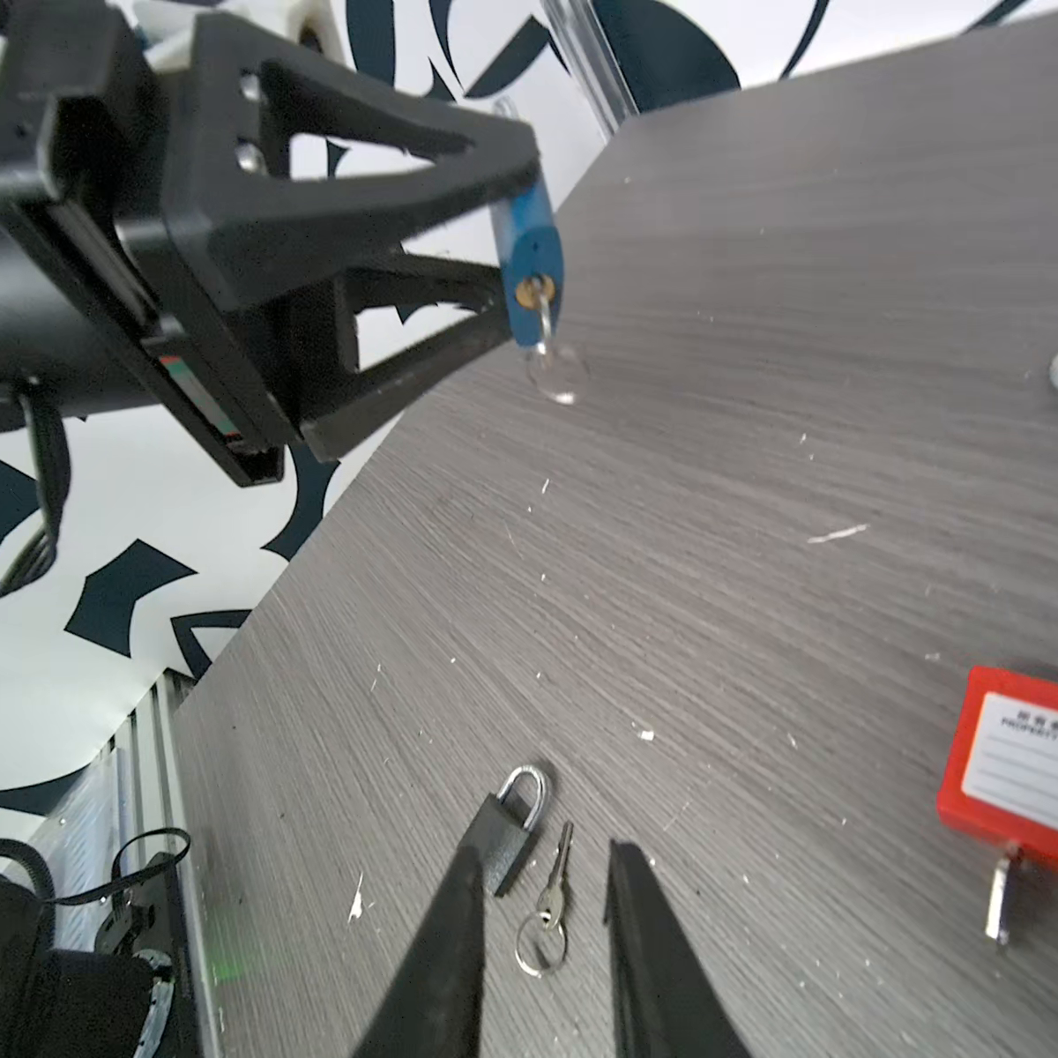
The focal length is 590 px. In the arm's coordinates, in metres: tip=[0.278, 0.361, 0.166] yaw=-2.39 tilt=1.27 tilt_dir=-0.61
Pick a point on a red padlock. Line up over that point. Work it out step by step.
Red padlock: at (1041, 743)
Spot straight below the gripper: (814, 987)
Gap right in the image ≈ 0.084 m
Gap up in the image ≈ 0.046 m
Image right, in the arm's axes = (cos(yaw), sin(yaw)) = (cos(-2.39), sin(-2.39)) = (-0.731, -0.683)
Image up, in the arm's axes = (-sin(yaw), cos(yaw)) = (0.683, -0.731)
Move = gap right × image right + gap up × image up = 0.084 × (-0.731, -0.683) + 0.046 × (0.683, -0.731) = (-0.030, -0.091) m
Goal = tip + move = (0.278, 0.361) + (-0.030, -0.091) = (0.248, 0.270) m
Length of the move = √((-0.030)² + (-0.091)²) = 0.096 m
Lined up before the move (within 0.02 m)? 0.096 ≥ 0.02, so no
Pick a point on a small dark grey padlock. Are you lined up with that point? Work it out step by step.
Small dark grey padlock: at (501, 835)
Spot straight below the gripper: (814, 987)
Gap right in the image ≈ -0.117 m
Gap up in the image ≈ 0.061 m
Image right, in the arm's axes = (cos(yaw), sin(yaw)) = (cos(-2.39), sin(-2.39)) = (-0.731, -0.683)
Image up, in the arm's axes = (-sin(yaw), cos(yaw)) = (0.683, -0.731)
Move = gap right × image right + gap up × image up = -0.117 × (-0.731, -0.683) + 0.061 × (0.683, -0.731) = (0.127, 0.035) m
Goal = tip + move = (0.278, 0.361) + (0.127, 0.035) = (0.405, 0.396) m
Length of the move = √(0.127² + 0.035²) = 0.132 m
Lined up (within 0.02 m)? 0.132 ≥ 0.02, so no
